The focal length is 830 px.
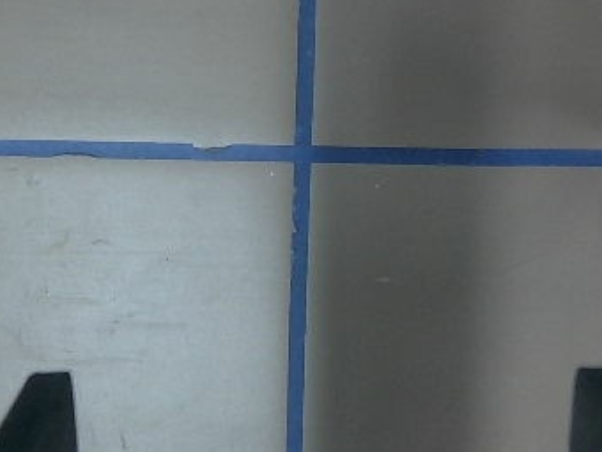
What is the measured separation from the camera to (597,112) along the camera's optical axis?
1.549ft

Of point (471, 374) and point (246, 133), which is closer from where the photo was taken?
point (246, 133)

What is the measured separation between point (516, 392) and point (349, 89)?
20.6 centimetres

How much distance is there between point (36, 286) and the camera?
0.49 meters

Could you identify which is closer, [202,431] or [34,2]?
[34,2]

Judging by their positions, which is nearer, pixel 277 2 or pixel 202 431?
pixel 277 2

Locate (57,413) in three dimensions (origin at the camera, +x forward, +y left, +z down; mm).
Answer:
(132, 39, 30)

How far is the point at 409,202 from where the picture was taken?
0.48 meters

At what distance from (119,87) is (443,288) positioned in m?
0.22

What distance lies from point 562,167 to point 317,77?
0.15 metres

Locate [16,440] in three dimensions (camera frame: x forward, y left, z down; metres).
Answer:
(0.119, 0.041, 0.031)

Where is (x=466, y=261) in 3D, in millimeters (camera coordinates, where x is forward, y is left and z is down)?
(488, -96, 20)

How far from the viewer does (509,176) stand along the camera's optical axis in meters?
0.48

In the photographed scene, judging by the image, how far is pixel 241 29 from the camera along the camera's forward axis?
0.46 m

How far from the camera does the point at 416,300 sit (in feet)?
1.61

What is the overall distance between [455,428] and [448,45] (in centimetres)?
22.7

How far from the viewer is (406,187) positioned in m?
0.48

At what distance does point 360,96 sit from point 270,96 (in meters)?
0.05

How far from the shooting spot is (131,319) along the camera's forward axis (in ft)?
1.61

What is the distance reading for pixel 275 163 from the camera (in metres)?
0.47

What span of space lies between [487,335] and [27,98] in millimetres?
301
